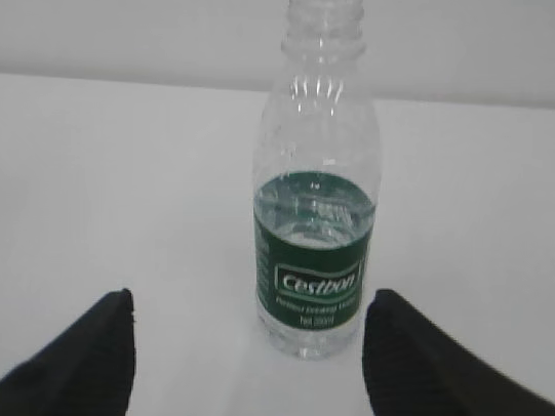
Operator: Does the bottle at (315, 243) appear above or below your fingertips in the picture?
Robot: above
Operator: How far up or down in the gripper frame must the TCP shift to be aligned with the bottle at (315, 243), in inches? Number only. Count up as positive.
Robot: -1.3
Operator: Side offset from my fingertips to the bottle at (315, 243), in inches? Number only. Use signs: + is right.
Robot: +1.3
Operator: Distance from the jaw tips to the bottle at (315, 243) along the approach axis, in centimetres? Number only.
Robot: 9.3
